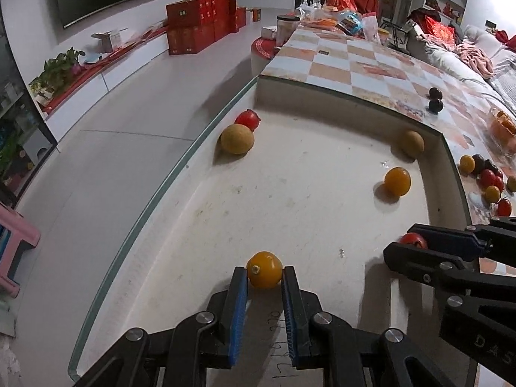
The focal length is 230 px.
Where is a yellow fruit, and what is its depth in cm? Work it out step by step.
Position in the image: (236, 136)
Edges: (220, 139), (254, 139)
Span in pixels = 254 - 220 = 34 px
Real span: about 2.7 cm
Depth = focal length * real span / span in pixels = 230 * 2.7 / 34 = 18.3 cm
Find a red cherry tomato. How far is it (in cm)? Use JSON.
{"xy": [411, 238], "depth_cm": 12.6}
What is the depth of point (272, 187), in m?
0.170
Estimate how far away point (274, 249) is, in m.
0.143
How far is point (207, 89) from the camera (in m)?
1.291
